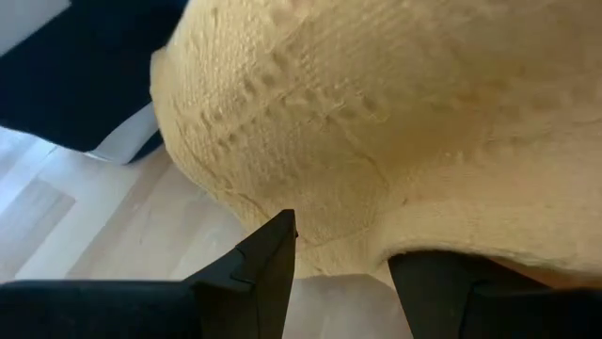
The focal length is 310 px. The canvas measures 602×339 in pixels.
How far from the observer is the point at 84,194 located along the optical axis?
195 millimetres

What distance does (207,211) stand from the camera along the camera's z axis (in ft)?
0.589

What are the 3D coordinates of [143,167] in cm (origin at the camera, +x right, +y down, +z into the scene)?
(-10.5, -0.4, 19.9)

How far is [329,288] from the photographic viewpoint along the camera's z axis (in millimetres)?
152

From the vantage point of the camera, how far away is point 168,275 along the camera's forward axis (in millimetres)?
165

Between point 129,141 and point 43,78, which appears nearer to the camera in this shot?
point 43,78

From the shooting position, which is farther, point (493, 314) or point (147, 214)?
point (147, 214)

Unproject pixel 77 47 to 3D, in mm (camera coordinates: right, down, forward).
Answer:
(-95, -52, 126)

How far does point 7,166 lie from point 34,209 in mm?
50

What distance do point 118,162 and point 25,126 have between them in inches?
2.25

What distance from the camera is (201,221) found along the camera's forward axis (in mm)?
177

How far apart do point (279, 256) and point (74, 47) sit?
0.413 ft

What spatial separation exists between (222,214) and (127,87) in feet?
0.277

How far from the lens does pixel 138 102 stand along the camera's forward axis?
168mm

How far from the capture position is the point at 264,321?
0.066 metres

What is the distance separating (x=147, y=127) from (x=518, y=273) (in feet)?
0.631

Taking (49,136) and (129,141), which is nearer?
(49,136)

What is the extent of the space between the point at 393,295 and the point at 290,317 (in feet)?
0.170

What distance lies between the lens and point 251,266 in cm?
6.5

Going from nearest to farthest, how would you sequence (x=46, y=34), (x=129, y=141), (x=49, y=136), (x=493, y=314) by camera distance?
(x=493, y=314), (x=46, y=34), (x=49, y=136), (x=129, y=141)

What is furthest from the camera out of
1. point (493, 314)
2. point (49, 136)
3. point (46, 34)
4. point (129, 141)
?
point (129, 141)

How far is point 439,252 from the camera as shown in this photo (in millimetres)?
70

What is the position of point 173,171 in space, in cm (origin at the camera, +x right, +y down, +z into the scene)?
(-8.4, 0.0, 19.5)
